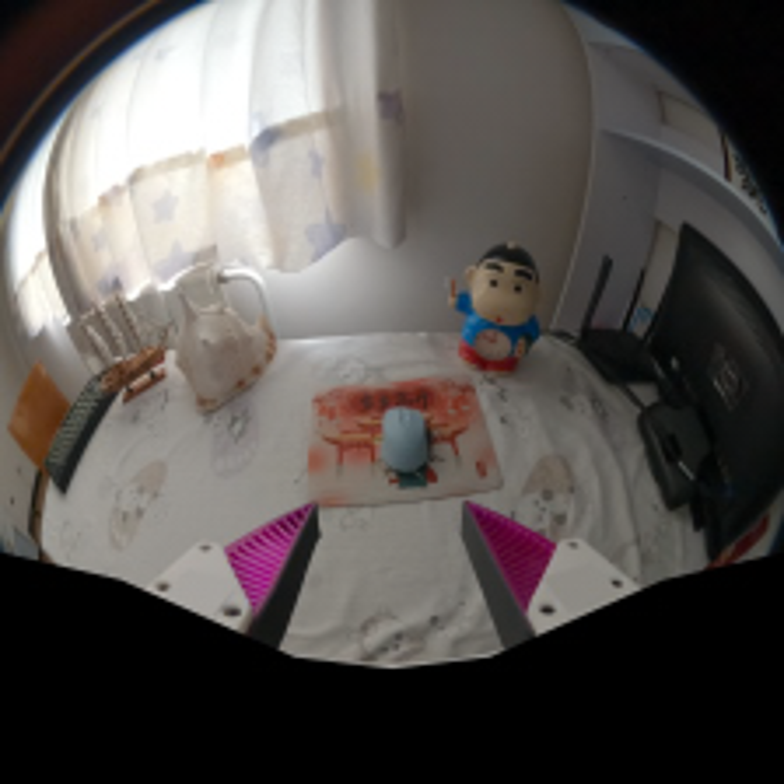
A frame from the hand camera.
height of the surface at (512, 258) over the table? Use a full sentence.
The surface at (512, 258) is 210 mm above the table.
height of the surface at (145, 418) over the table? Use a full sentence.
Relative to the table, the height of the surface at (145, 418) is 0 mm.
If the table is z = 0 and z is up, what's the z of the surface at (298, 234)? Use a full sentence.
The surface at (298, 234) is 185 mm above the table.
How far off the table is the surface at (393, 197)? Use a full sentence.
Measured up from the table, the surface at (393, 197) is at 238 mm.
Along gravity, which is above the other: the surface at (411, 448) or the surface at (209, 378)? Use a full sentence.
Of the surface at (411, 448) and the surface at (209, 378), the surface at (209, 378) is higher.
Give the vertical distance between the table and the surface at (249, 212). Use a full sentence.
The surface at (249, 212) is 237 mm above the table.
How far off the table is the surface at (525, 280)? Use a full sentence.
The surface at (525, 280) is 190 mm above the table.
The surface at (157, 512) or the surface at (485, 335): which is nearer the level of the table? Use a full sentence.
Of the surface at (157, 512) and the surface at (485, 335), the surface at (157, 512) is lower.
